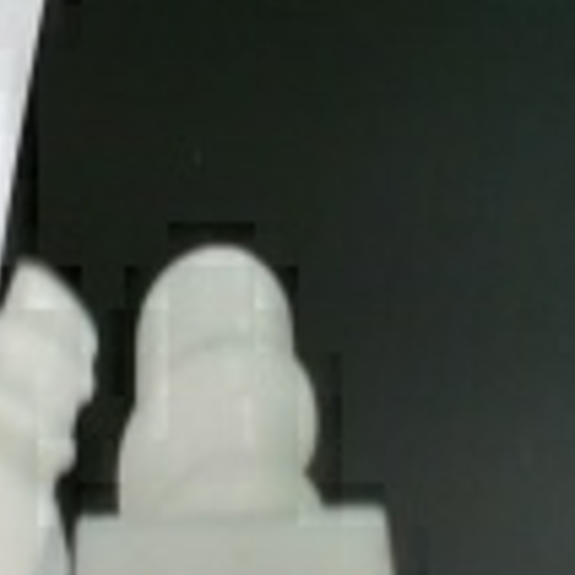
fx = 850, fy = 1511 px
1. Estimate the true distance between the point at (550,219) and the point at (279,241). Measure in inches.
3in
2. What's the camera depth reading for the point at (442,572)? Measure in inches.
8in
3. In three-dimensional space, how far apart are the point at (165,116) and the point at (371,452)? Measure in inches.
3in
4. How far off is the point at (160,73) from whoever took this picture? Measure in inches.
9in
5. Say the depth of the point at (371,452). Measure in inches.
8in
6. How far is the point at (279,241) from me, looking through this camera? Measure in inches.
8in
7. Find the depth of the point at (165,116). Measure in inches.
8in
